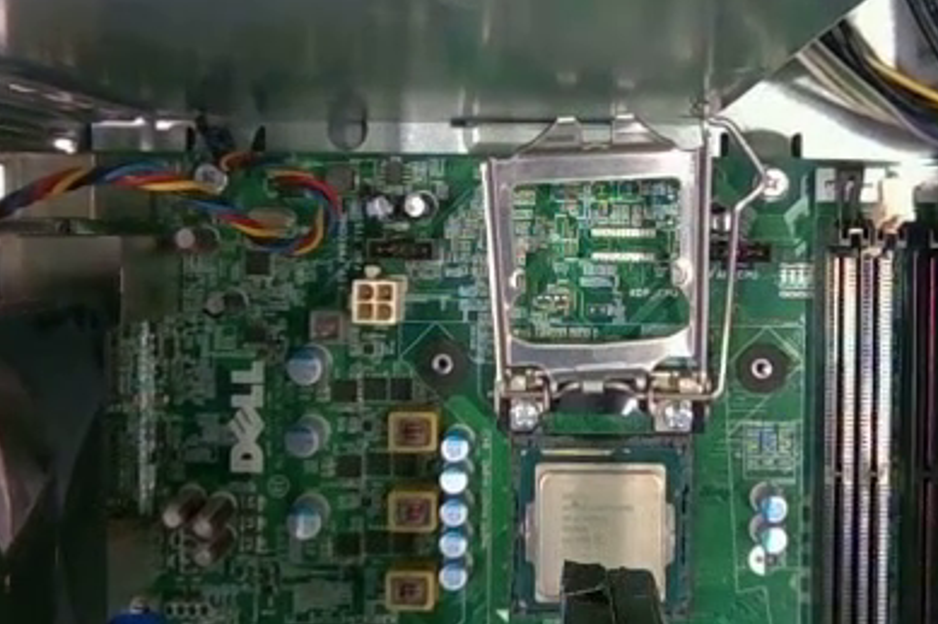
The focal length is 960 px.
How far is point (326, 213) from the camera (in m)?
0.226
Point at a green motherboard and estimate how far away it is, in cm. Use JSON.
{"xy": [244, 367], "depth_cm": 22.7}
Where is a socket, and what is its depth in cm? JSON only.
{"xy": [601, 444], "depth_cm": 22.3}
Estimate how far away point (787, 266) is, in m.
0.226
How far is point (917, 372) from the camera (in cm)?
21.9
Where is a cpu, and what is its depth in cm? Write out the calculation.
Location: (601, 531)
Opposite edges: (526, 531), (671, 531)
Size in pixels = 671 - 526 = 145 px
Physical size ≈ 3.4 cm
Depth = focal length * physical size / size in pixels = 960 * 3.4 / 145 = 22.5 cm
